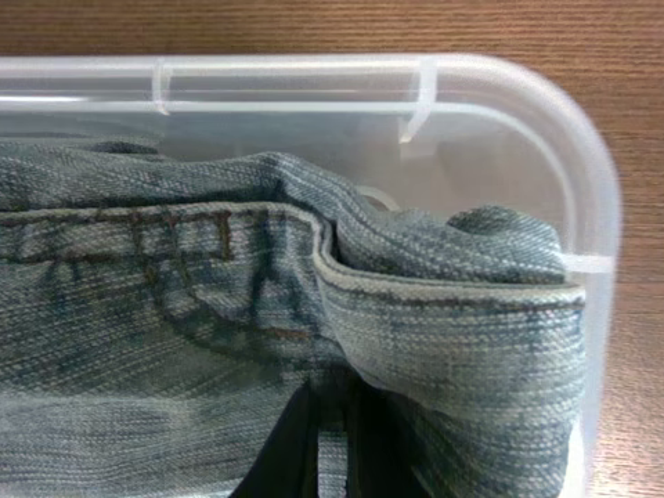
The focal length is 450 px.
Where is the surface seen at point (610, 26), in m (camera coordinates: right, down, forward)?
(0.120, -0.096, 0.196)

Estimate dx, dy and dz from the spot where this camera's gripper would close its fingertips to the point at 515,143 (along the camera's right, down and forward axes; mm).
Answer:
(86, -82, 109)

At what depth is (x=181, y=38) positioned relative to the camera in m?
0.202

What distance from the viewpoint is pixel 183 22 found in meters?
0.201

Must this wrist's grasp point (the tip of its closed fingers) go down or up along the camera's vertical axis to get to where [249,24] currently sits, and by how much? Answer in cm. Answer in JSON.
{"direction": "up", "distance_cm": 13.6}

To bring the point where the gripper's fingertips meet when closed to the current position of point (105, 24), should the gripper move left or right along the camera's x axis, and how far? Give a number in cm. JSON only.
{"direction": "left", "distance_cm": 10.1}

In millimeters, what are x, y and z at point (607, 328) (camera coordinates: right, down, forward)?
(127, 37, 210)

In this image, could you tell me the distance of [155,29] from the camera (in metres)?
0.202

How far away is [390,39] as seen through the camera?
0.654 ft

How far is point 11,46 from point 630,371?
32.7cm

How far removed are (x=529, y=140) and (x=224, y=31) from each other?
0.146 metres

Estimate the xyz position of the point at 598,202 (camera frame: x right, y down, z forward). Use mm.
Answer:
(119, -21, 205)

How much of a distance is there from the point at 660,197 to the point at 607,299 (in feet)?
0.166

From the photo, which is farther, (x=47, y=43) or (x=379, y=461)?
(x=47, y=43)

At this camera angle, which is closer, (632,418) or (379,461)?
(379,461)

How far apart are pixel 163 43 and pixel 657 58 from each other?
21.8 cm

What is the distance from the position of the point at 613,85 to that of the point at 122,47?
221 millimetres

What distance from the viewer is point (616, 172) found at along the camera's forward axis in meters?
0.203

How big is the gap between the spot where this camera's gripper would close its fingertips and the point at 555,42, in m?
0.190

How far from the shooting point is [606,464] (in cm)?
21.7

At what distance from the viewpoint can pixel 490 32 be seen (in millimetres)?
198

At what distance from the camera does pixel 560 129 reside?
20.2 centimetres

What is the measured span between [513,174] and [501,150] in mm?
13

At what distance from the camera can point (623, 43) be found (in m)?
0.197
